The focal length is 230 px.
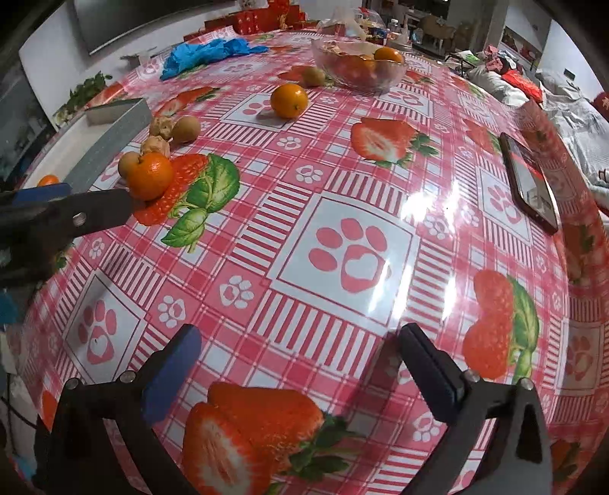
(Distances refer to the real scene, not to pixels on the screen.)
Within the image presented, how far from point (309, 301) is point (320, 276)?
1.5 centimetres

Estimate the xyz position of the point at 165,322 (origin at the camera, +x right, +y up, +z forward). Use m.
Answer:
(-0.075, -0.035, 0.113)

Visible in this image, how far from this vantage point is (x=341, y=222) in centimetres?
13.7

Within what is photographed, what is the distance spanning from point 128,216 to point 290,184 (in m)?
0.103

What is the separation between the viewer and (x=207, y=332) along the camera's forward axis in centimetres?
11.1

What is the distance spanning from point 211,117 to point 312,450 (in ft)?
0.921

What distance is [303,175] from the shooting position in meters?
0.155

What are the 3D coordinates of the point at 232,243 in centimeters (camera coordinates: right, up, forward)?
(-3.8, 1.0, 13.3)

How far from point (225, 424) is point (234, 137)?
0.677 ft

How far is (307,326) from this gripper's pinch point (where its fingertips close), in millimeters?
18

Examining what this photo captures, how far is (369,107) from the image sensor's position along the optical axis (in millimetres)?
202

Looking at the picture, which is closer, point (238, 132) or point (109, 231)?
point (109, 231)

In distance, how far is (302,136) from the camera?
175mm

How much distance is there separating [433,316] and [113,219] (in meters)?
0.174

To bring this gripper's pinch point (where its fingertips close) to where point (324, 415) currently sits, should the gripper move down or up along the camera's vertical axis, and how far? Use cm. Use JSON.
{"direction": "down", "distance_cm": 3.7}

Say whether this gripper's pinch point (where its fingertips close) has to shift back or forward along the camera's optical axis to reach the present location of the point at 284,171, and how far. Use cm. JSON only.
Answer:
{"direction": "forward", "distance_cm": 2.8}

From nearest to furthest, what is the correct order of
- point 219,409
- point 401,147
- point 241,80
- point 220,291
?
point 219,409, point 220,291, point 401,147, point 241,80

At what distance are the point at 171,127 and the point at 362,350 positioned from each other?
23.9cm

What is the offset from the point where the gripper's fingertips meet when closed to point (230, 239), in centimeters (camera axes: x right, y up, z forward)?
(-4.1, 4.9, 0.5)

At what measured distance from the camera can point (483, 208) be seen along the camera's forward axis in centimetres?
14.7

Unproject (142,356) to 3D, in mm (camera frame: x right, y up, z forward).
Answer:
(-89, -55, 104)

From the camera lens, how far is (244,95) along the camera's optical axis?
0.215m

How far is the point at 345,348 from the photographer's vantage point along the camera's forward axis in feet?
0.353

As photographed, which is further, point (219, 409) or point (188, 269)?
point (188, 269)

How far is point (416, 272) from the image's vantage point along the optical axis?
4.89 inches

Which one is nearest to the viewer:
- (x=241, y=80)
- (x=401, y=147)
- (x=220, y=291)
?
(x=220, y=291)
